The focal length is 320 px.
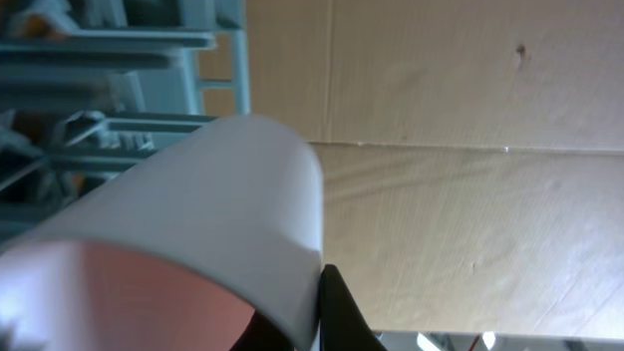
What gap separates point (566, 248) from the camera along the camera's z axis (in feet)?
1.580

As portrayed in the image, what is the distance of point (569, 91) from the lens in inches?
14.07

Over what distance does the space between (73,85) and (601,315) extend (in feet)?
2.574

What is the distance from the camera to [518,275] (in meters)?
0.513

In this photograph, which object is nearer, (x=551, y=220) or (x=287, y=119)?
(x=287, y=119)

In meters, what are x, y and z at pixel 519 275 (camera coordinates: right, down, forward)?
(0.330, 0.159, 0.513)

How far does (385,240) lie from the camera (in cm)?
48.4

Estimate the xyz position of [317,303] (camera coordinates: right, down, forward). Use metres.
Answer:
(0.001, 0.030, 0.077)

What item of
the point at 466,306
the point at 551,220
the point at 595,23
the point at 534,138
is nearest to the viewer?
the point at 595,23

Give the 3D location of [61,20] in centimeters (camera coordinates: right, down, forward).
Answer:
(-13.4, -8.3, 16.9)

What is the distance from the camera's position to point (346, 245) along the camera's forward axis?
19.33 inches

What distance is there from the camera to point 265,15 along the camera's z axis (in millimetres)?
325

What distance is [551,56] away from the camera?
33.9 cm

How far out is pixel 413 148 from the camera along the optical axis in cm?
40.1

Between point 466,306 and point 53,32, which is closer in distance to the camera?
point 53,32

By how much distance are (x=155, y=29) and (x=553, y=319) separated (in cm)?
72.5

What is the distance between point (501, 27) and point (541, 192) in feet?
0.762

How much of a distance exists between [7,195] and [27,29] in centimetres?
8.2

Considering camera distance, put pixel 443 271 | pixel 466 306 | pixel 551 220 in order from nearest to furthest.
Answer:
pixel 551 220
pixel 443 271
pixel 466 306

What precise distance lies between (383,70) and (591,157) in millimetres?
288

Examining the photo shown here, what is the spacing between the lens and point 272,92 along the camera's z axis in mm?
370

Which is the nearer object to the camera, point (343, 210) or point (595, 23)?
point (595, 23)

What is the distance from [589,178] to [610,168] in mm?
24
